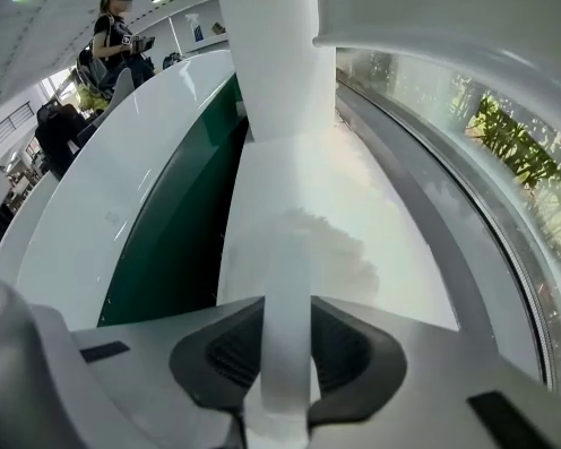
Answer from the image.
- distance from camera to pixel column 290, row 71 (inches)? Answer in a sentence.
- Pixel column 290, row 71 lies at roughly 9.5 inches from the camera.
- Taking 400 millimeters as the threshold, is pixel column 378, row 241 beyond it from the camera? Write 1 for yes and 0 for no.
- 0
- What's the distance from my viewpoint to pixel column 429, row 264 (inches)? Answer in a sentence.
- The range from the camera to pixel column 429, row 264 is 5.8 inches.
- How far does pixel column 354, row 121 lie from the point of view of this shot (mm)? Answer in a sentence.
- The estimated depth of pixel column 354, row 121 from the camera is 307 millimeters.
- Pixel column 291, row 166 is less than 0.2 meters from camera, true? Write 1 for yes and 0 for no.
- 0
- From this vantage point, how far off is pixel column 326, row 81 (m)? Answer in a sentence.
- From the lens, pixel column 326, row 81 is about 0.253 meters away.
